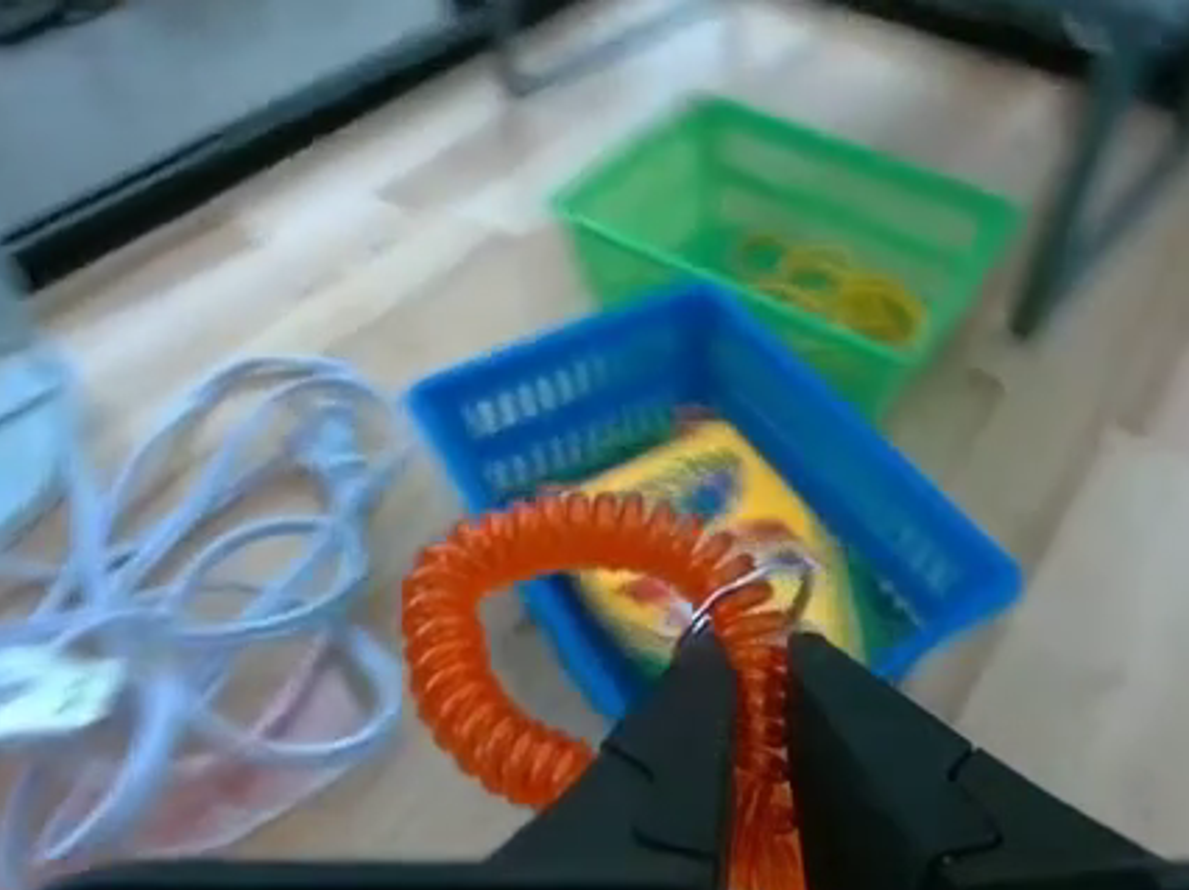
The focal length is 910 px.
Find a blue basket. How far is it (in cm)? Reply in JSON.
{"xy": [548, 408], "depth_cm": 29.8}
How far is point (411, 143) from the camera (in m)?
0.47
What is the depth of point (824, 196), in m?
0.40
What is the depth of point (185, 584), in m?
0.27
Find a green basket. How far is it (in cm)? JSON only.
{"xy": [729, 177], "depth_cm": 41.4}
